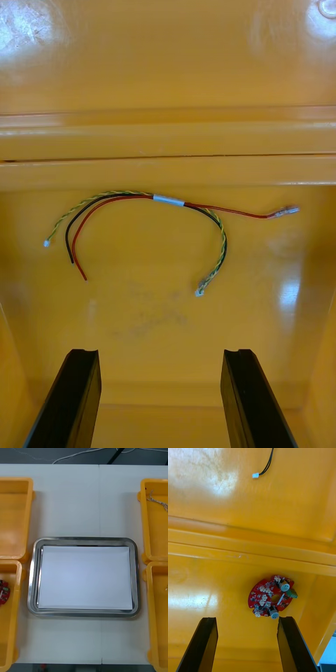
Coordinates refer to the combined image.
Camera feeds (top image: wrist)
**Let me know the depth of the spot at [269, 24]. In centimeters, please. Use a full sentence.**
The spot at [269, 24] sits 16.2 cm from the camera.

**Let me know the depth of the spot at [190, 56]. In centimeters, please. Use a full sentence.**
The spot at [190, 56] sits 17.0 cm from the camera.

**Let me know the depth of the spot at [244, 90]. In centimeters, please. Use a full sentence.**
The spot at [244, 90] sits 17.7 cm from the camera.

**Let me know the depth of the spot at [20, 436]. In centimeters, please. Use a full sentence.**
The spot at [20, 436] sits 28.2 cm from the camera.

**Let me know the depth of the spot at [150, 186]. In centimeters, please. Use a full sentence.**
The spot at [150, 186] sits 13.8 cm from the camera.

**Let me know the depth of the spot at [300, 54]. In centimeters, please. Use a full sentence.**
The spot at [300, 54] sits 16.7 cm from the camera.

